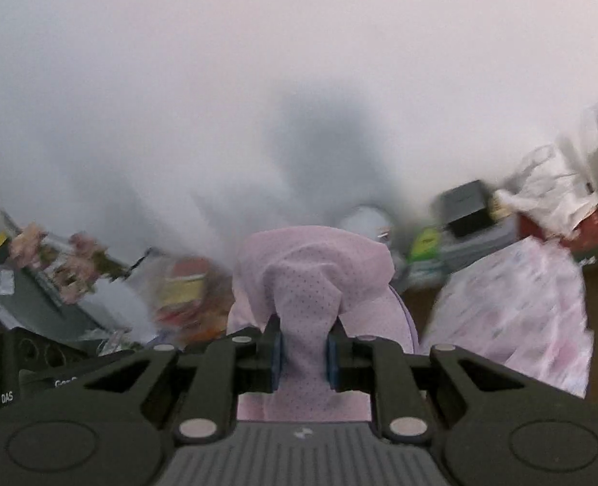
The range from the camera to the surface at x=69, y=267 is 80.0 centimetres.
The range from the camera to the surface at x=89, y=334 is 242.5 centimetres.
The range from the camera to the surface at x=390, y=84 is 37.2 centimetres.
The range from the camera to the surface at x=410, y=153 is 42.5 centimetres.
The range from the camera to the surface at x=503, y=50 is 28.3 centimetres.
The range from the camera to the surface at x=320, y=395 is 12.6 centimetres.
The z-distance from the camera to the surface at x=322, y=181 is 52.3 centimetres.
